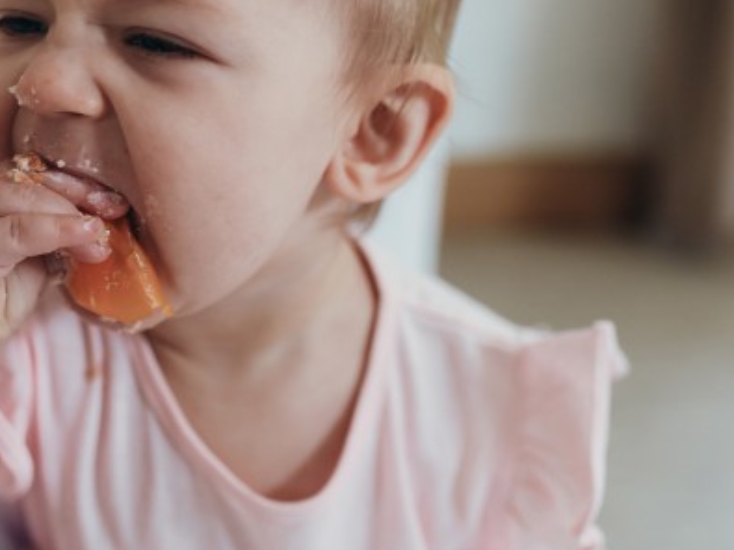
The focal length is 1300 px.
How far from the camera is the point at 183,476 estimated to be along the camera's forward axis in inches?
24.7

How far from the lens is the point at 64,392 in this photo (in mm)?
626

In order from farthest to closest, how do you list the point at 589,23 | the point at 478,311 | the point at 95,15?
the point at 589,23, the point at 478,311, the point at 95,15

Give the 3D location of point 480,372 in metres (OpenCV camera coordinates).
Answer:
(0.06, 0.05, 0.67)

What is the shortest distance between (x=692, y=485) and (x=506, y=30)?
797 mm

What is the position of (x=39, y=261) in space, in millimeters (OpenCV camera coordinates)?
(-134, -6, 529)

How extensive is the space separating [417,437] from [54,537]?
0.19 m

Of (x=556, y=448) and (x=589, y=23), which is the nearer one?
(x=556, y=448)

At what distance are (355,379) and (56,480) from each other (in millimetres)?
154

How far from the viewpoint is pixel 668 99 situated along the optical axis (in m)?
1.77

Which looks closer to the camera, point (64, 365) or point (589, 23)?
point (64, 365)

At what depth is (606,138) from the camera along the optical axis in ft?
6.10

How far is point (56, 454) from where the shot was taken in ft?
2.06

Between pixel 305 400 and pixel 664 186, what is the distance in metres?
1.24

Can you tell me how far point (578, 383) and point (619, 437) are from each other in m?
0.55

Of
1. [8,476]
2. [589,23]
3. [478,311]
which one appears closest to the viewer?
[8,476]

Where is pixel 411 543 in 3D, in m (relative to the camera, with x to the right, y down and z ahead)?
(0.02, 0.13, 0.64)

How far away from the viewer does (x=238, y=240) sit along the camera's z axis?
539mm

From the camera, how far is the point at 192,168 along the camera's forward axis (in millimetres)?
509

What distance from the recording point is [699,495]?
1.09 meters

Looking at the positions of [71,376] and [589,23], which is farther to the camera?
[589,23]

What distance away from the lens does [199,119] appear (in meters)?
0.51
